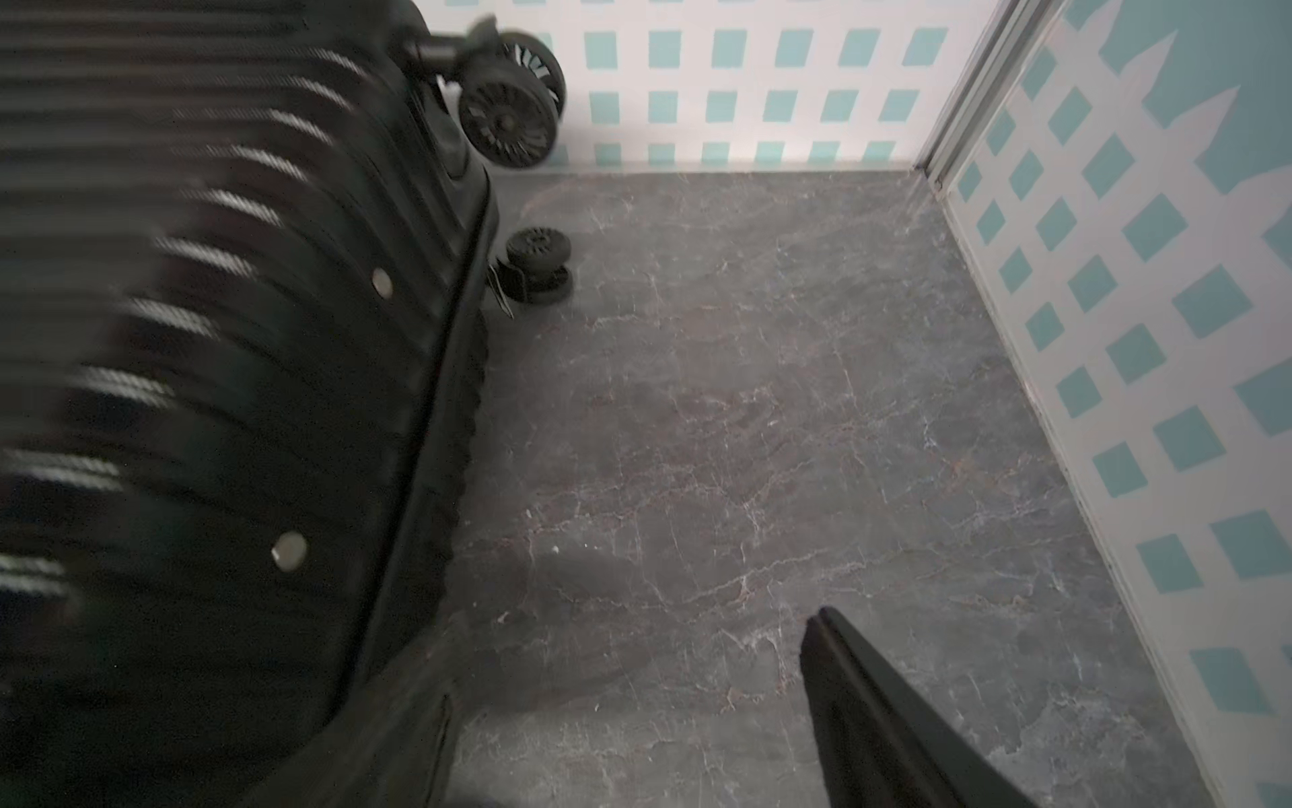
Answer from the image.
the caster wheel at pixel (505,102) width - 5 cm
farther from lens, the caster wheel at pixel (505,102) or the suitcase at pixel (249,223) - The caster wheel
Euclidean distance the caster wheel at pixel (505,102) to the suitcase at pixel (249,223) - 14 cm
